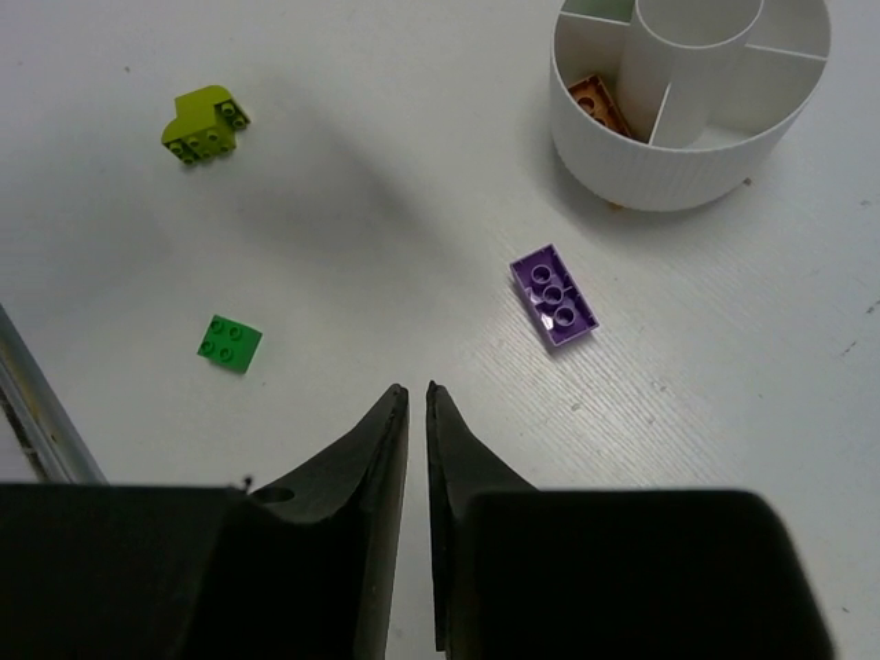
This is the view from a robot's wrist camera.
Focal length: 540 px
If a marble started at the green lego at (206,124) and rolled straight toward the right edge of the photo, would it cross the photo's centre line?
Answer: yes
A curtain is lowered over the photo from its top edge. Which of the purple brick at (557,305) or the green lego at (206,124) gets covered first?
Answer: the green lego
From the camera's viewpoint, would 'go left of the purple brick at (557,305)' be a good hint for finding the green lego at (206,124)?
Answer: yes
